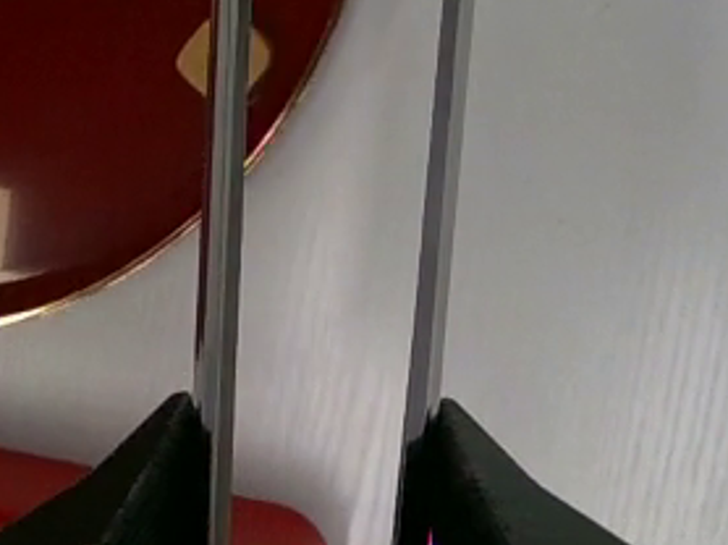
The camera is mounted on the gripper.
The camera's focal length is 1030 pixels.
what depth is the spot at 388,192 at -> 32.5 cm
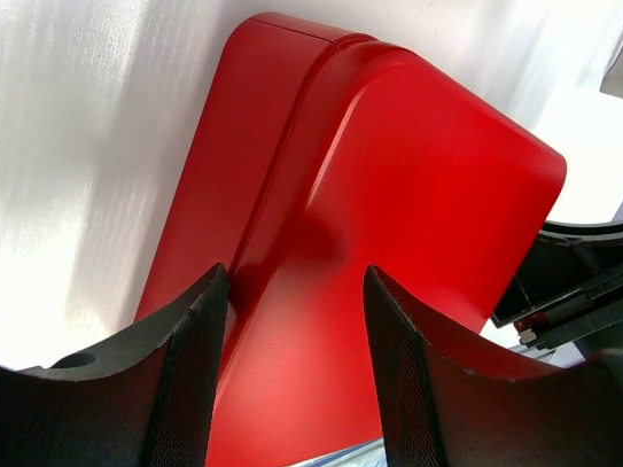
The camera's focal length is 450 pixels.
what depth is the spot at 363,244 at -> 15.9 cm
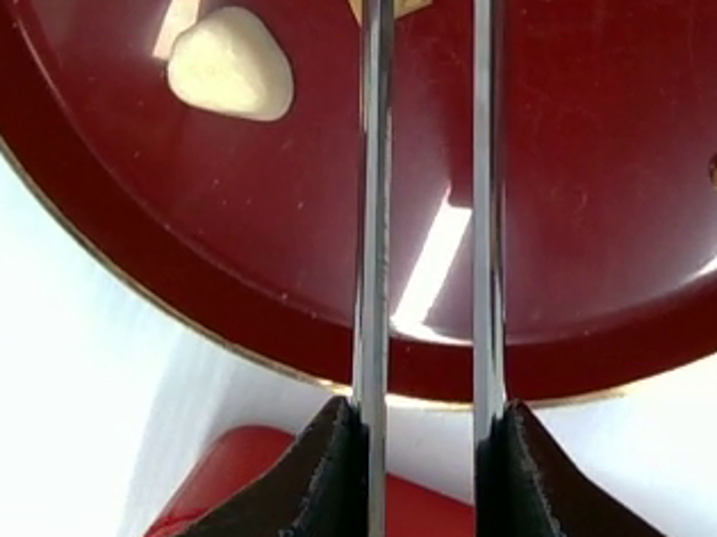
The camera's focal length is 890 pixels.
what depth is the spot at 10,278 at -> 30.3 cm
